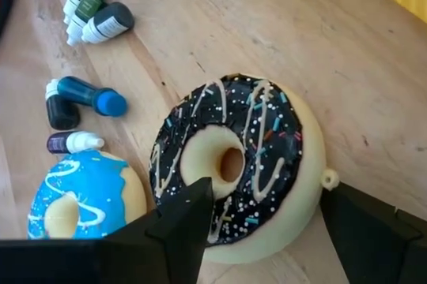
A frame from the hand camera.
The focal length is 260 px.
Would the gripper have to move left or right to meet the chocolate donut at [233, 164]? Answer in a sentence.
The side of the gripper that the chocolate donut at [233, 164] is on is the left.
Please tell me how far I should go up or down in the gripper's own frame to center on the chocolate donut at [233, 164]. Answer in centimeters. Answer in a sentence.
In the gripper's frame, the chocolate donut at [233, 164] sits relative to its pointing line, up or down, at 0.5 centimeters up.
